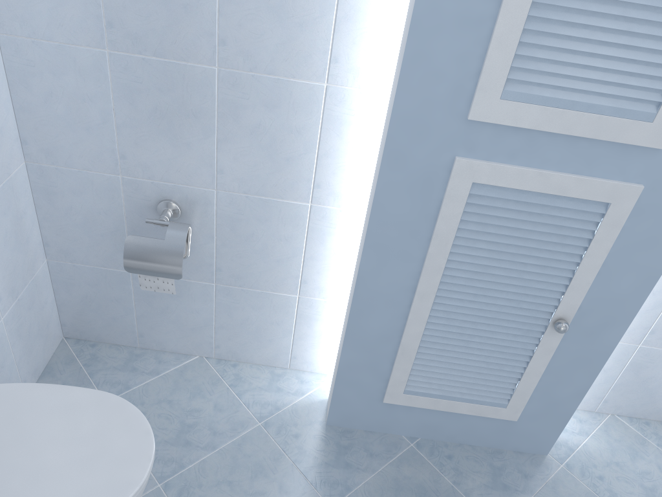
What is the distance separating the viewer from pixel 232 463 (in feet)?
5.36

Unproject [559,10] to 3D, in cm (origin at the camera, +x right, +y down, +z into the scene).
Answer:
(40, -42, 101)

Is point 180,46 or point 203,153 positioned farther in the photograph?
point 203,153

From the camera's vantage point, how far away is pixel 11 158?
56.8 inches

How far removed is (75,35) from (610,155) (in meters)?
1.19

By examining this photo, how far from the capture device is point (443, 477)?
1.69m

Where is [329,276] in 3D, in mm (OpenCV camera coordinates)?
(-5, 80, 1672)

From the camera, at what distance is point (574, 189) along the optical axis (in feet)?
3.97

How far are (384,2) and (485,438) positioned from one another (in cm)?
129

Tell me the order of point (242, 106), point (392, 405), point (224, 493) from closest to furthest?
point (242, 106) < point (224, 493) < point (392, 405)

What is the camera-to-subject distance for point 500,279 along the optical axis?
1.38 meters

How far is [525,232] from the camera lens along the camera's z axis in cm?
129

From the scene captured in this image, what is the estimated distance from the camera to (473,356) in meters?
1.54

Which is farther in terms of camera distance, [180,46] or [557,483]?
[557,483]

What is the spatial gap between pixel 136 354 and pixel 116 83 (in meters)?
0.93

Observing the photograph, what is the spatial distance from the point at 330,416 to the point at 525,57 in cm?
116

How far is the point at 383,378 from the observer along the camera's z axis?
1.63m

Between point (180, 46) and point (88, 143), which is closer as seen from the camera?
point (180, 46)

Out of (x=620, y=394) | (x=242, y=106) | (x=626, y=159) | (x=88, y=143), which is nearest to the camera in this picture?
(x=626, y=159)

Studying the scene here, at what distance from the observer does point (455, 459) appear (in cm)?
174

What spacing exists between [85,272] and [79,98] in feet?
1.86

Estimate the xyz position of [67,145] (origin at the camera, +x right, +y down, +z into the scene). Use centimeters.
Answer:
(-68, -26, 147)

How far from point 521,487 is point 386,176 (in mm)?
1073
